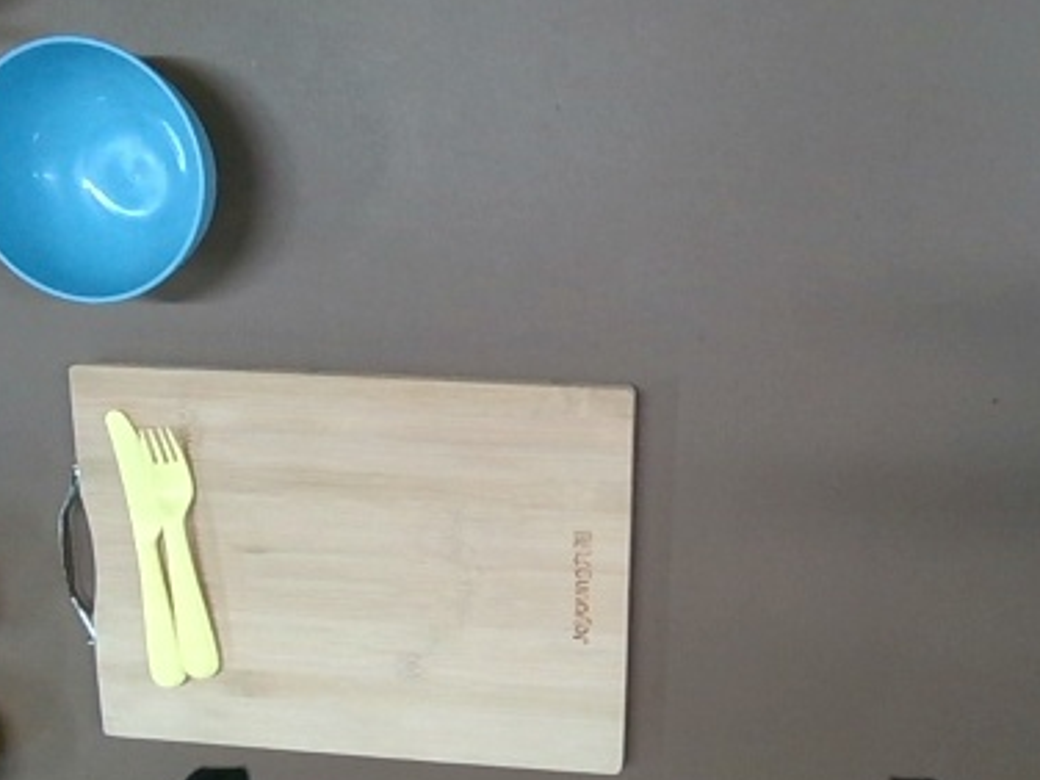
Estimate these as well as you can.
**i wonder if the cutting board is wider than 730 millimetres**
No

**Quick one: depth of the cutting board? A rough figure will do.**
~629 millimetres

